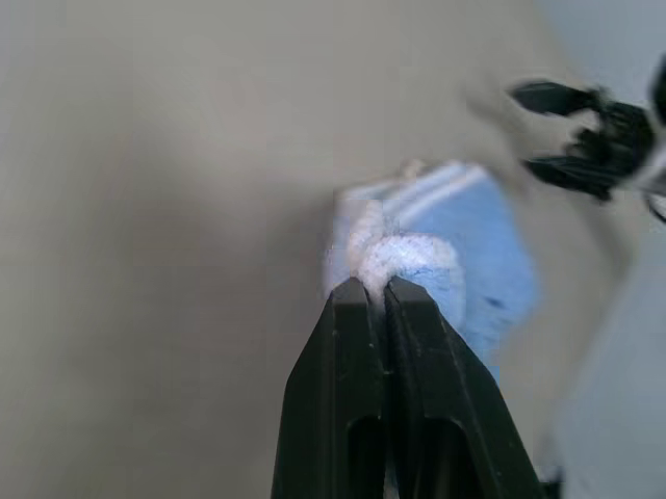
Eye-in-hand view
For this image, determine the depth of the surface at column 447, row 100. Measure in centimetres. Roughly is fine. 39 cm
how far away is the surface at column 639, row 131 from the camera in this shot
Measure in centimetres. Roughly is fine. 32 cm
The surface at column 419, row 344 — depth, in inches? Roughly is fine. 3 in
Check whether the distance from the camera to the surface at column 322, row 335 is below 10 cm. yes
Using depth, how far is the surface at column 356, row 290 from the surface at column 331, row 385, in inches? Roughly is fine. 1 in
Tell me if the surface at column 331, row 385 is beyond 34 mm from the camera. yes
